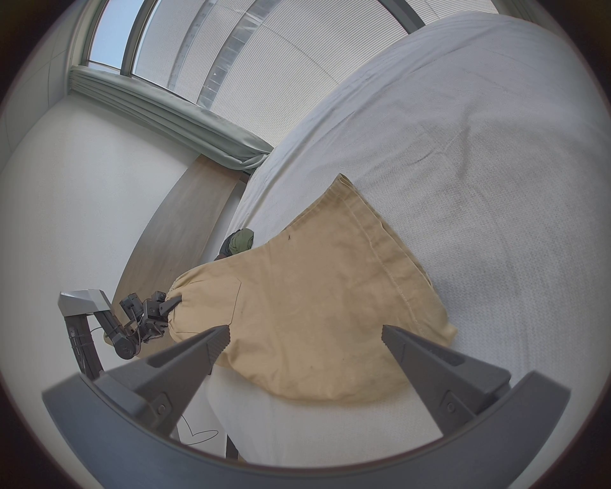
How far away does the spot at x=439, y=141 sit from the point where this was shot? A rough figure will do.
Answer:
0.14 m
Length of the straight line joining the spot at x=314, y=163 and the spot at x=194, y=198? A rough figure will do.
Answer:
1.00 m
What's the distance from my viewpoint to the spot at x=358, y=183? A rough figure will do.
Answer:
0.23 m
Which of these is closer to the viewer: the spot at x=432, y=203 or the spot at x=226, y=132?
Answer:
The spot at x=432, y=203
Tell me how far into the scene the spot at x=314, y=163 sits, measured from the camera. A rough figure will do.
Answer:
0.38 m
